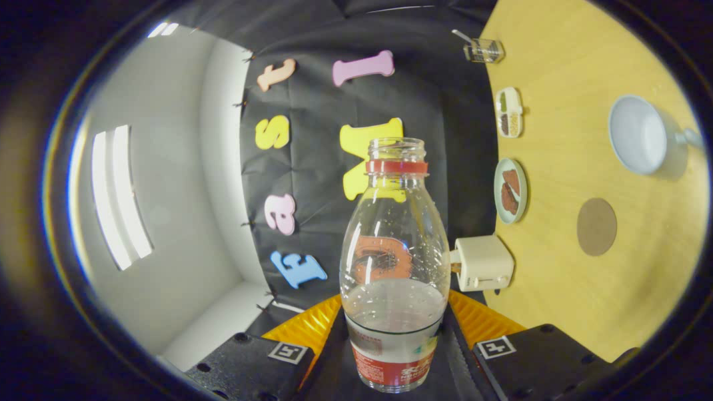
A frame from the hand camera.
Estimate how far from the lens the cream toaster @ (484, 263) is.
49.1 centimetres
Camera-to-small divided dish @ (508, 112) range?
47.0 centimetres
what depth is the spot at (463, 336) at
7.2 centimetres
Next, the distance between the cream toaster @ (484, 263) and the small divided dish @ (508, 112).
50.5 centimetres
